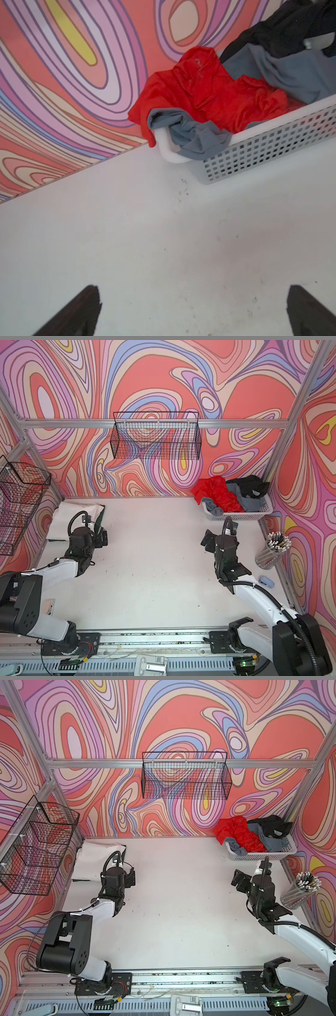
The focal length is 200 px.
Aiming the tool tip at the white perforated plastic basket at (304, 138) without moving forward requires 17.2 cm right and 0.4 cm up.
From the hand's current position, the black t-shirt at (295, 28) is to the right.
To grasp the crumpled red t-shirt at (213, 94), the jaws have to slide right.
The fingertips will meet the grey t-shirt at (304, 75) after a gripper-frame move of 16.1 cm right, 8.3 cm up and 25.1 cm forward.
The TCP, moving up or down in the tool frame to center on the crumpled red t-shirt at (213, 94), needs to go 5.0 cm up.
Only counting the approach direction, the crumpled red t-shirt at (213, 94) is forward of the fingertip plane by 36.1 cm.
